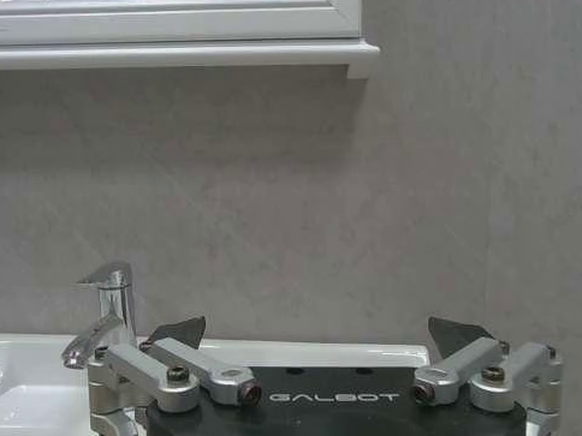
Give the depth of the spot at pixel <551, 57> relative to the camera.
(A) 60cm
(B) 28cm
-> A
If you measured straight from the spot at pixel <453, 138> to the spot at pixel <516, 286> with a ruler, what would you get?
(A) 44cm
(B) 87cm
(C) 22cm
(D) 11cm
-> C
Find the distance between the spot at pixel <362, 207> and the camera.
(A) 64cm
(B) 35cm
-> A
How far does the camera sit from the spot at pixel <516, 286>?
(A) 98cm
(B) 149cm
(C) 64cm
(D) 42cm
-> C
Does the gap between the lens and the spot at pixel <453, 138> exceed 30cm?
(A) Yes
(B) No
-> A
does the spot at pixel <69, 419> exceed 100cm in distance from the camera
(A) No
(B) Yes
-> A
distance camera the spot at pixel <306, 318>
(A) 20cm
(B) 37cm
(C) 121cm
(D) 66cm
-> D
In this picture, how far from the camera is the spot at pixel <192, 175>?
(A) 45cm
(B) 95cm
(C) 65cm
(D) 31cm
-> C
